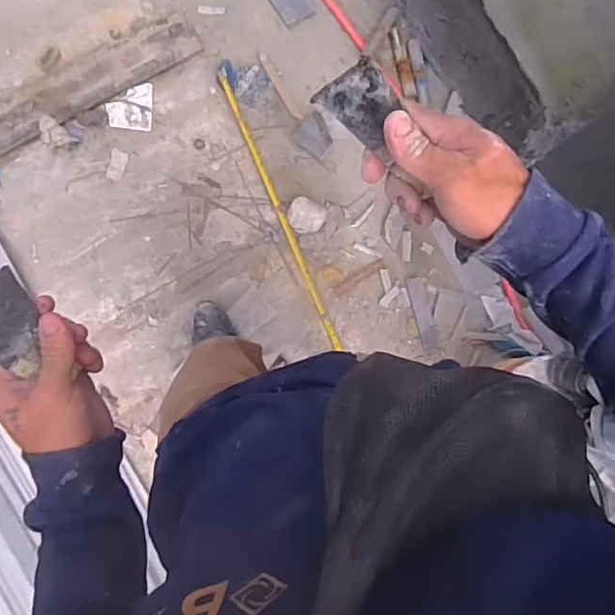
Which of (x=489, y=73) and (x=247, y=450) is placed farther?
(x=489, y=73)

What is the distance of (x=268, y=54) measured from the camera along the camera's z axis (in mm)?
1451

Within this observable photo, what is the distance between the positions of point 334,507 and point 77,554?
220 millimetres

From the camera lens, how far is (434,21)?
136.0cm

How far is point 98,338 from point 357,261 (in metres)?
0.680

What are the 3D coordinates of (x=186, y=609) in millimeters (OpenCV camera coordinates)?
(-61, 152, 291)

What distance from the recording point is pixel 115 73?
4.645 feet

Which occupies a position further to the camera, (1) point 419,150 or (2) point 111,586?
(2) point 111,586

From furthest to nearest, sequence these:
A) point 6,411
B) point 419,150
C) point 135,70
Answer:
point 135,70 → point 6,411 → point 419,150

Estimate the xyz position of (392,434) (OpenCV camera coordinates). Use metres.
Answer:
(0.048, 0.070, 0.315)

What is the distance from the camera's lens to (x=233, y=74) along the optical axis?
1428 mm

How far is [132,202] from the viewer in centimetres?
142.1

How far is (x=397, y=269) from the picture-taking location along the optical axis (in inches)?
57.00

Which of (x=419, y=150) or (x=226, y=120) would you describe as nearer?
(x=419, y=150)

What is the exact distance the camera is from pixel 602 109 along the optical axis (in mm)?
1023

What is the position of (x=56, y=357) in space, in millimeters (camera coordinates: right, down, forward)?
(-176, 35, 399)

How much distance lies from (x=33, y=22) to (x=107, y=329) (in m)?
0.810

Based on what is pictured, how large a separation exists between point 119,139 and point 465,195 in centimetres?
129.5

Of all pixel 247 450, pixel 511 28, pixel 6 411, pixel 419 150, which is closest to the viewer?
pixel 419 150

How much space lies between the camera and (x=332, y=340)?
143.2 centimetres

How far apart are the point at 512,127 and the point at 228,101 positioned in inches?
28.20

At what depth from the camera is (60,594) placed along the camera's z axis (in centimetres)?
40.0

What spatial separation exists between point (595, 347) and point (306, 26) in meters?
1.358
